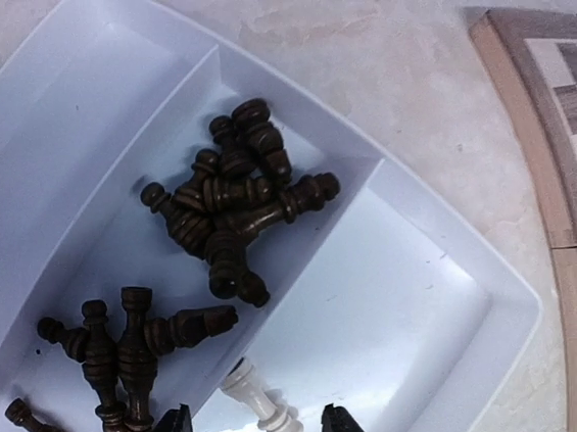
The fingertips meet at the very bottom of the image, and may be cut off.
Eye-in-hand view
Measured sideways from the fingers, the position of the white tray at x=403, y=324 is 7.1 centimetres to the right.
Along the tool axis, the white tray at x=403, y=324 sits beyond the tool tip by 6.3 centimetres.
